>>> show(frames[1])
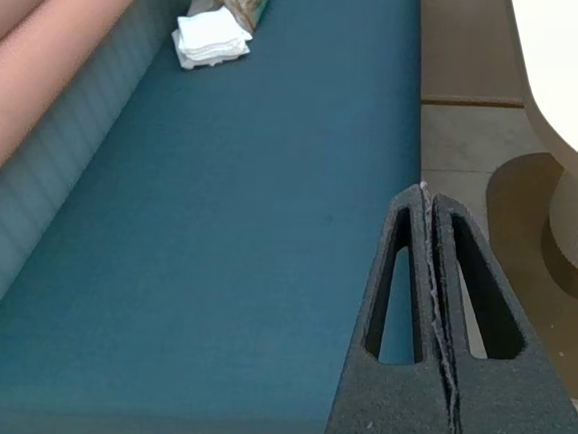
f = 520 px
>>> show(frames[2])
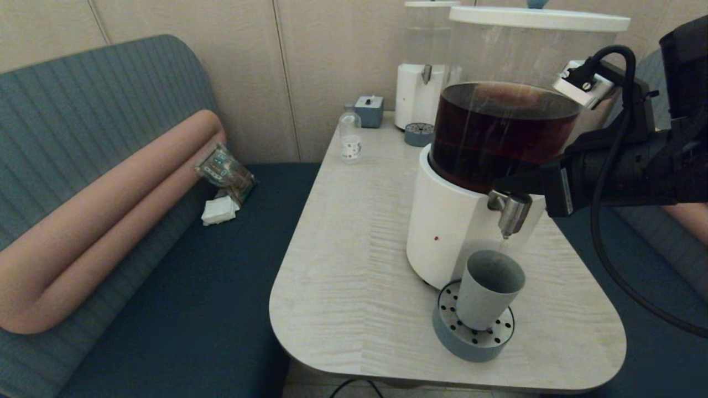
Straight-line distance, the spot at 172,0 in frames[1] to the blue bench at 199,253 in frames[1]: 637 mm.
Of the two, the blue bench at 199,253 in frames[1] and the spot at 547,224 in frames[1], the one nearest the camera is the blue bench at 199,253 in frames[1].
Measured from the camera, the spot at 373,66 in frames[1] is 961 mm away.
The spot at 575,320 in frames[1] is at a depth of 1030 mm.
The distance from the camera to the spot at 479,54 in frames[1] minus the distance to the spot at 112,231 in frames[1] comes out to 762 mm.
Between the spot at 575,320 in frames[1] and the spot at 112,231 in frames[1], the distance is 907 mm.
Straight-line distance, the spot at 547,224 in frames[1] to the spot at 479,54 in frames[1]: 620 mm.
